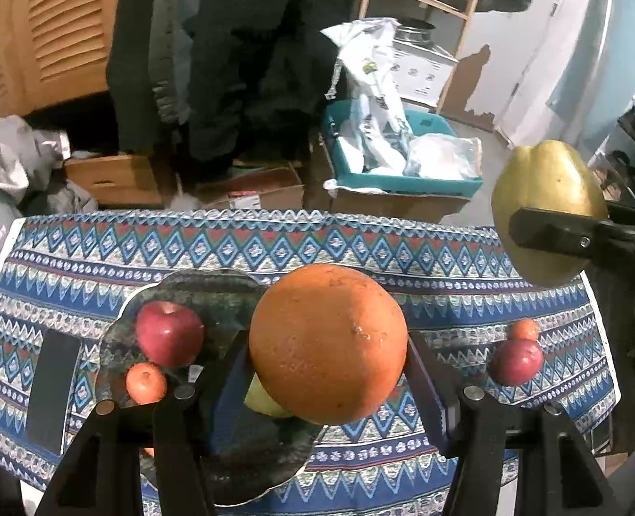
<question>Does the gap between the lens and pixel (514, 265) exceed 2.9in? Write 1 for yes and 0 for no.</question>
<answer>1</answer>
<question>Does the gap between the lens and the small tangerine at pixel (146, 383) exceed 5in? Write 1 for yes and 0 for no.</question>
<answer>1</answer>
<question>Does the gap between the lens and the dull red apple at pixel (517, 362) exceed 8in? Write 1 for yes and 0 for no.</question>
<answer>1</answer>
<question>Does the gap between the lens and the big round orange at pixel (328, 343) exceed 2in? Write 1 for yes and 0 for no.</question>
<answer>1</answer>
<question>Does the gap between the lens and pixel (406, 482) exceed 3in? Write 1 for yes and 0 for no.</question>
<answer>1</answer>
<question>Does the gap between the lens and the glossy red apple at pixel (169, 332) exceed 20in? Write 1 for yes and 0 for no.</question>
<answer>0</answer>
